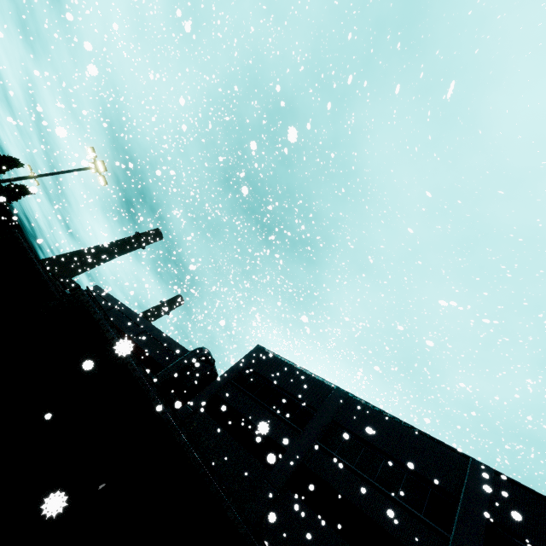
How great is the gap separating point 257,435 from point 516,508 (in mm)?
13090

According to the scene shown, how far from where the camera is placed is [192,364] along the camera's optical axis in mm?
23750

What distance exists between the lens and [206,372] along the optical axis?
22.7 meters

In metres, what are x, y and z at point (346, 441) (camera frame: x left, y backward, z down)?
(-4.42, -16.34, 10.09)

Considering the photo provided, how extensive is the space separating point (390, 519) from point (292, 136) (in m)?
17.4

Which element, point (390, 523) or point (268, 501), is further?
point (268, 501)

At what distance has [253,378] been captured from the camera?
21.6m

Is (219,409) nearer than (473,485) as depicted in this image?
No

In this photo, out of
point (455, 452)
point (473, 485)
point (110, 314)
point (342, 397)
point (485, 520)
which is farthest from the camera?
point (110, 314)

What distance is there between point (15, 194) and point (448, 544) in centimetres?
7247

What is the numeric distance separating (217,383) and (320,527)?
36.7 feet

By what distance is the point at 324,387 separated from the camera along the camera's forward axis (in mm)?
19812

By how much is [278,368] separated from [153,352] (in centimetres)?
1275

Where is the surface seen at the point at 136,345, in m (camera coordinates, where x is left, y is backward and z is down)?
(13.82, -27.73, 7.32)

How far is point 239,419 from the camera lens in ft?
60.6

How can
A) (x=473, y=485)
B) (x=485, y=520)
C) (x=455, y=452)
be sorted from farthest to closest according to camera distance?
(x=455, y=452)
(x=473, y=485)
(x=485, y=520)

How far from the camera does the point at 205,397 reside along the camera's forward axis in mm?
20156

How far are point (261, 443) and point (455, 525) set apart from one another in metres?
10.0

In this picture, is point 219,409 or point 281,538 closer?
point 281,538

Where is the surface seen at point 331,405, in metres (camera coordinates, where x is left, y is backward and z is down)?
(-3.90, -18.22, 8.85)

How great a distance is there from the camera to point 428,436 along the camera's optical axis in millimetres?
15688

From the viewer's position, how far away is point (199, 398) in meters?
20.2

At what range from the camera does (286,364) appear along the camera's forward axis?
73.2ft
